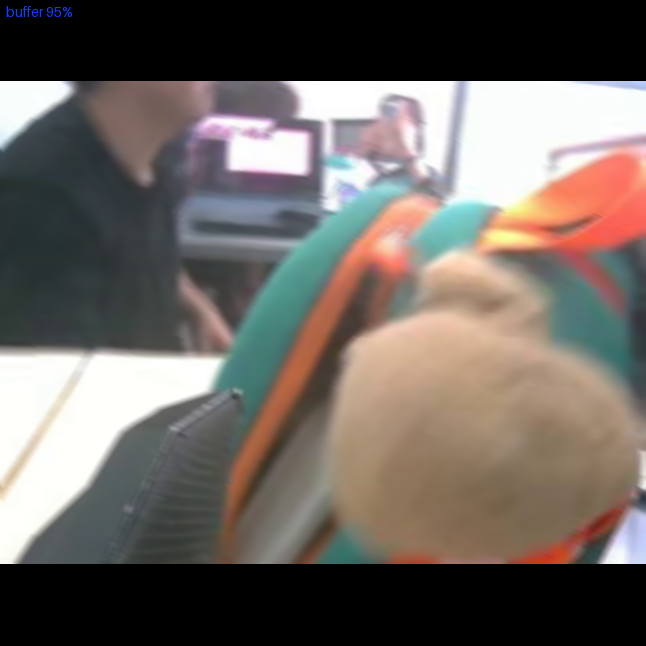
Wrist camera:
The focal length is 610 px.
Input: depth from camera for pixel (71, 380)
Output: 60.7 cm.
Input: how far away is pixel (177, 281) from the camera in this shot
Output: 98.5 cm.
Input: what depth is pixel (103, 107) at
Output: 90.4 cm.
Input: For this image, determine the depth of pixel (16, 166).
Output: 84.7 cm.
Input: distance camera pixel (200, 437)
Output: 8.5 cm.
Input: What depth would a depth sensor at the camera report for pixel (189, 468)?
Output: 7.9 cm.
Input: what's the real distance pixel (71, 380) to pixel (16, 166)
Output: 39.1 cm.
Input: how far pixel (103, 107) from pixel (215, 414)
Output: 91.7 cm.
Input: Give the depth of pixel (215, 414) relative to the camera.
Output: 9.4 cm.
